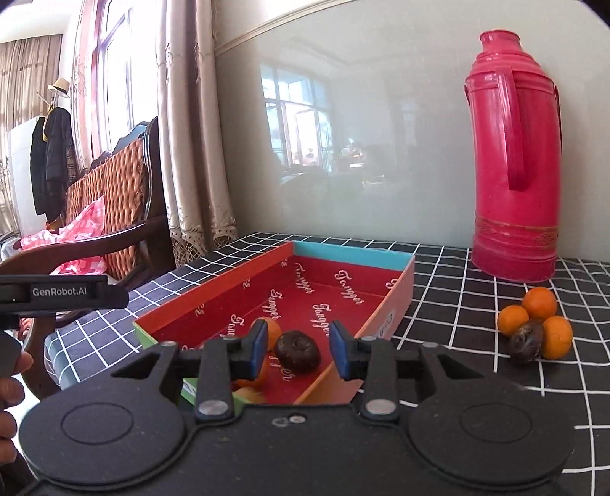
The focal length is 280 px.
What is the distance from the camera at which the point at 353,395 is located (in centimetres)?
17.5

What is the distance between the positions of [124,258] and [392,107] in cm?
87.0

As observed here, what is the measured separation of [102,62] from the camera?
1.238 metres

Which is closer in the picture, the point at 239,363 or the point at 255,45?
the point at 239,363

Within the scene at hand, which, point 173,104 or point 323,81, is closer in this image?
point 323,81

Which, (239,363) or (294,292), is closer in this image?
(239,363)

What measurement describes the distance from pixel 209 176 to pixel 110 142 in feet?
4.048

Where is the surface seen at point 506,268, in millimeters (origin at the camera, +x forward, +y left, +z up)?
(310, -283, -14)

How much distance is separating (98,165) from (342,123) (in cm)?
127.6

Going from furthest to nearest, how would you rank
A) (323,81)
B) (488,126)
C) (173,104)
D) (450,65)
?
(173,104) > (323,81) > (450,65) > (488,126)

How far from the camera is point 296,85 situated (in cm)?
55.3

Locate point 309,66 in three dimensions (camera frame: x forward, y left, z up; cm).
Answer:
(52.1, -2.3, 42.0)

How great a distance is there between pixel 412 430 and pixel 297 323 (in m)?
0.248

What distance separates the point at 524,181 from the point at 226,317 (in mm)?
389

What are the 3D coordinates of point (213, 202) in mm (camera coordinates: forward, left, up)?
(667, 209, 136)

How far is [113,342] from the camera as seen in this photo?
276 mm

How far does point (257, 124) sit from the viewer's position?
0.644 m

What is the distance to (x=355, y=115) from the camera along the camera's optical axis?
508mm

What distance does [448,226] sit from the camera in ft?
1.551

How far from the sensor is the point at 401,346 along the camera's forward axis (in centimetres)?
23.8

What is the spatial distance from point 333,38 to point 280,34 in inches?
6.00

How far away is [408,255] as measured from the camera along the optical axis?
0.288 metres

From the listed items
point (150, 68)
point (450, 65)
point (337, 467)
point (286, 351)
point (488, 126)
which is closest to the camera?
point (337, 467)
